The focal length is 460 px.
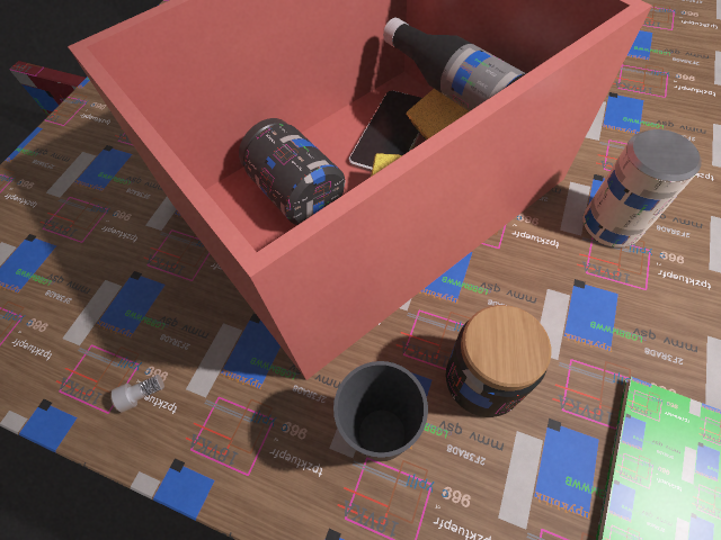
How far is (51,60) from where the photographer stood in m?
2.085

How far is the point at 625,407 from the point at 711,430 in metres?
0.072

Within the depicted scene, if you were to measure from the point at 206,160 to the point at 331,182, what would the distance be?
6.61 inches

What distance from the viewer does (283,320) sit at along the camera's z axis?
339 mm

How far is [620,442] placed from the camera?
408mm

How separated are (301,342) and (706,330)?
414 millimetres

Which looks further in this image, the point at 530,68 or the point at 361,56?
the point at 361,56

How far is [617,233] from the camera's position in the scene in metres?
0.497

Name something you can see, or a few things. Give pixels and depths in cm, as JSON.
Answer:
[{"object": "jar", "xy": [290, 169], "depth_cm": 49.4}, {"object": "phone", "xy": [386, 131], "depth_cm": 61.5}, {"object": "cup", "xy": [381, 410], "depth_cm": 44.2}]

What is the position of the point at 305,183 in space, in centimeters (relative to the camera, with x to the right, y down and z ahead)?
(-5.8, -9.2, 48.8)

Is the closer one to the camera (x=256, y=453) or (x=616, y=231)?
(x=256, y=453)

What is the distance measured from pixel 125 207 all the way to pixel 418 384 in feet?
1.493

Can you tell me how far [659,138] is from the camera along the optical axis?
1.439 ft

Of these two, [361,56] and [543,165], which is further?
[361,56]

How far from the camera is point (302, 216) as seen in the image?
0.521 meters

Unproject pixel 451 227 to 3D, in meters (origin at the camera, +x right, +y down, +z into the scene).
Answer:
(0.086, -0.040, 0.433)

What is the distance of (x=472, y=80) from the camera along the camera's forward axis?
47.8cm

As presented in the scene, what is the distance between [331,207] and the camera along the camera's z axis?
0.969 ft
